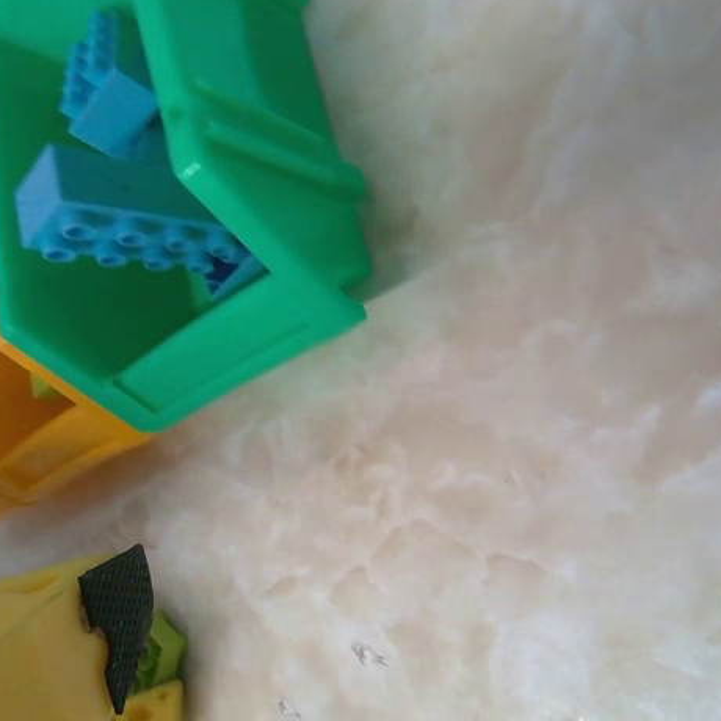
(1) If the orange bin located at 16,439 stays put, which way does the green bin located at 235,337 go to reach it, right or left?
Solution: Left.
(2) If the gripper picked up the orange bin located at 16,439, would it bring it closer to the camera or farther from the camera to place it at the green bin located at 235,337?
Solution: Closer.
